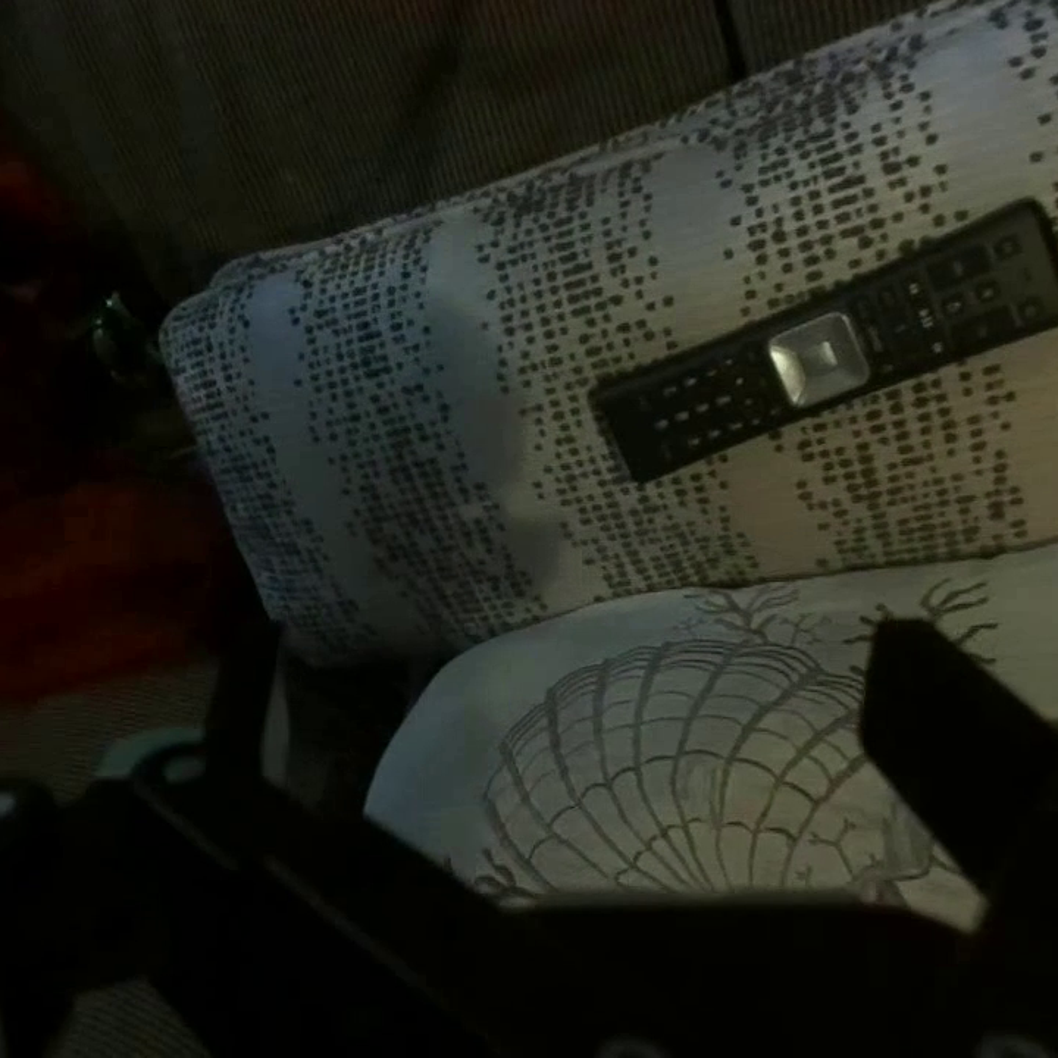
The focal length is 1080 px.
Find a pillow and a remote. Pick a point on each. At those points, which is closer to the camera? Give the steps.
Pillow: at (393, 354), depth ≈ 57.7 cm
Remote: at (974, 291), depth ≈ 43.6 cm
Comparison: 43.6 < 57.7
Answer: remote
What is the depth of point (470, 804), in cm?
50.2
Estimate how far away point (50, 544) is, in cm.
81.9
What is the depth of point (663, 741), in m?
0.464
